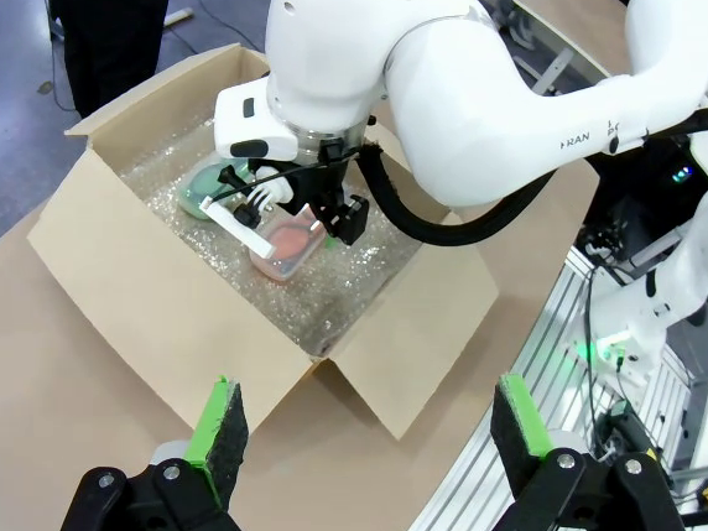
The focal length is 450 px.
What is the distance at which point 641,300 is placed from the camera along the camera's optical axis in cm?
71.0

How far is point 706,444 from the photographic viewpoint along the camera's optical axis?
2.376 ft

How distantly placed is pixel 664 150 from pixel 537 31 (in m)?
1.829

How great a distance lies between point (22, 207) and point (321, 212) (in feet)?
4.744

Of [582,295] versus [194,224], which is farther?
[582,295]

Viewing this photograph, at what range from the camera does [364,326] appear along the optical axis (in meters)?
0.425

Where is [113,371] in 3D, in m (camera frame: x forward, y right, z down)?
(0.427, -0.259, 0.115)

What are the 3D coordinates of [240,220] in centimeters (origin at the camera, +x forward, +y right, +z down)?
(37.8, -9.8, -3.9)

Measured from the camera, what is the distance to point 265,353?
1.305ft

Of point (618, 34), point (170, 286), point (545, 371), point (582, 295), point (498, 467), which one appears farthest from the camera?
point (618, 34)

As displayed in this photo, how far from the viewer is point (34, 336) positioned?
1.346 ft

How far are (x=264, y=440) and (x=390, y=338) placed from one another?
0.568 feet

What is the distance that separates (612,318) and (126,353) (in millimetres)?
816

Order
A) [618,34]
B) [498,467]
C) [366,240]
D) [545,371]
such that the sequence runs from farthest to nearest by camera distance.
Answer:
[618,34] → [545,371] → [498,467] → [366,240]

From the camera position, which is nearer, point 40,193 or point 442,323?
point 442,323

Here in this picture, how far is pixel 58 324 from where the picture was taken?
1.398 ft

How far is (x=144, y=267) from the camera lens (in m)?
0.409

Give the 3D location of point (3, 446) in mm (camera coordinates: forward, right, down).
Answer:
(348, -378, 195)

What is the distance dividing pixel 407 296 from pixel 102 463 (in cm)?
36.9

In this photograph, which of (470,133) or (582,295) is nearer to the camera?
(470,133)

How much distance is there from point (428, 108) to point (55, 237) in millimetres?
409

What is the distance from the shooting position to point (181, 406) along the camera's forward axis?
39.3cm

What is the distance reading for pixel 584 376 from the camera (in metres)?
0.782
